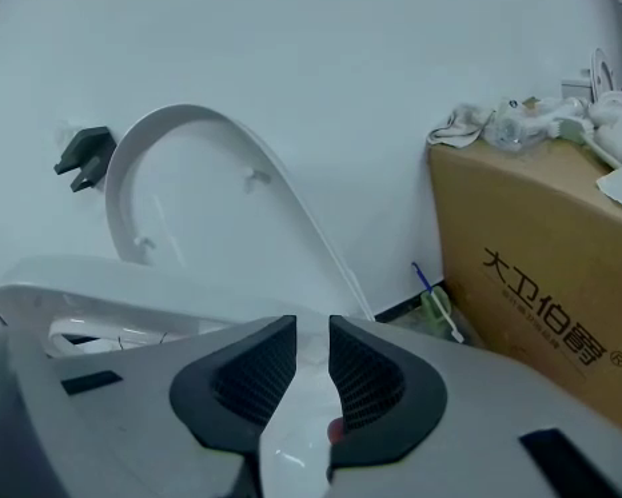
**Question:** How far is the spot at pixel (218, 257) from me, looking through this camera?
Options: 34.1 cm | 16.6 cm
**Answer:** 34.1 cm

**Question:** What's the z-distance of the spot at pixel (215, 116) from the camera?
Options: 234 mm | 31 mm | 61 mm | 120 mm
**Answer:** 234 mm

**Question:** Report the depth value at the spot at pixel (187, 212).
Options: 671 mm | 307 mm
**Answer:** 307 mm

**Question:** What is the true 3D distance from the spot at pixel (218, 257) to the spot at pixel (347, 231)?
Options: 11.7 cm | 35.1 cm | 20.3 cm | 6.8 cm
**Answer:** 35.1 cm

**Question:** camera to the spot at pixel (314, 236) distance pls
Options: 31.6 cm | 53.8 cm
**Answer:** 31.6 cm

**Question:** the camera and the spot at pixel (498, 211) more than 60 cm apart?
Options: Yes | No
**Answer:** No

